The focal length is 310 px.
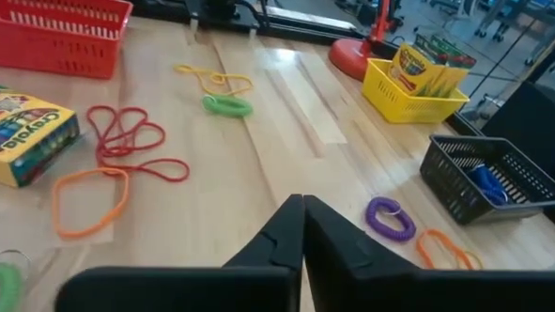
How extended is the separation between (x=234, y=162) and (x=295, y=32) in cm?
40.0

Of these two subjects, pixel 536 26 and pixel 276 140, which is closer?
pixel 276 140

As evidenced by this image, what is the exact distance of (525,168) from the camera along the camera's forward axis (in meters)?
0.407

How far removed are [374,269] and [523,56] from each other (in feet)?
15.304

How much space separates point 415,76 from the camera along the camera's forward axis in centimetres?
46.0

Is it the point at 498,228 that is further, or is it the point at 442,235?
the point at 498,228

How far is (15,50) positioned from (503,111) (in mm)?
2663

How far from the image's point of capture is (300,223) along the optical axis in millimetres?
81

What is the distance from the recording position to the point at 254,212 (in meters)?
0.277

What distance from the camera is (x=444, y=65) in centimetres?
44.6

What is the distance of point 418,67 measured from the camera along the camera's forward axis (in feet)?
1.490

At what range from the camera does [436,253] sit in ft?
1.001

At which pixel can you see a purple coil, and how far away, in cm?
(391, 218), 32.3 cm

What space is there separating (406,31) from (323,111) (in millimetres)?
3889

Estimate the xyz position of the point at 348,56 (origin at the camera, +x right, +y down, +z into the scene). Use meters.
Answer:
(0.134, -0.186, 0.568)

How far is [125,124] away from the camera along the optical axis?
31.1 cm

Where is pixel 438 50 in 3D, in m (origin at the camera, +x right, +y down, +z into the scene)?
(0.247, -0.162, 0.463)

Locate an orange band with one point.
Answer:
(88,201)

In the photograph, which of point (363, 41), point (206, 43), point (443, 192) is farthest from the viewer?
point (363, 41)
